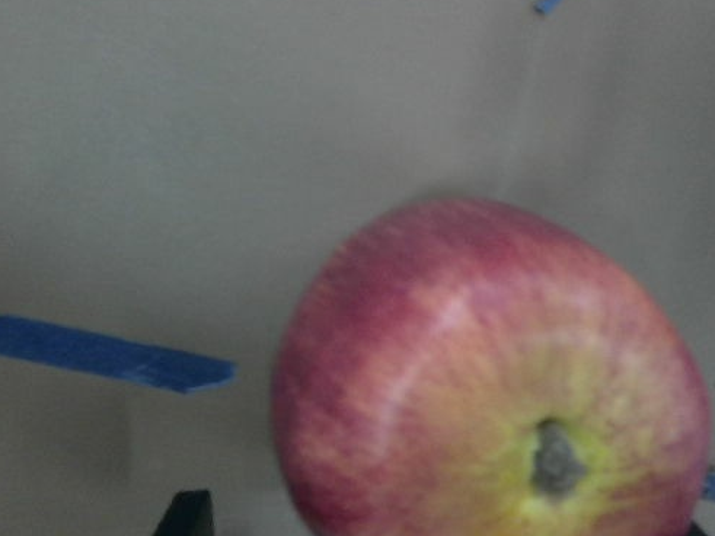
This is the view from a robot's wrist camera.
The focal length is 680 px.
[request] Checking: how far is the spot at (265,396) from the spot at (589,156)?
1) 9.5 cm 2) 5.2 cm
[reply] 1) 9.5 cm
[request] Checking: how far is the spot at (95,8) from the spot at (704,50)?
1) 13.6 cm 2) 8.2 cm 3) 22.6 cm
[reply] 1) 13.6 cm
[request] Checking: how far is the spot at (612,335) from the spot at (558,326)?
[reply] 1.1 cm
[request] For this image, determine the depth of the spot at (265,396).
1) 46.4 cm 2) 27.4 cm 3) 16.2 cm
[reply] 3) 16.2 cm
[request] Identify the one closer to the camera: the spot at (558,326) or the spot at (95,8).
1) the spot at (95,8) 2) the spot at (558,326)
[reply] 2) the spot at (558,326)
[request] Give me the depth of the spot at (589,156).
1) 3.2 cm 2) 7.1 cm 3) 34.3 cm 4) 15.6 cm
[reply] 4) 15.6 cm
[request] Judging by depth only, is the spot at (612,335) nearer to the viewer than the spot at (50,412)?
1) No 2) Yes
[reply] 2) Yes
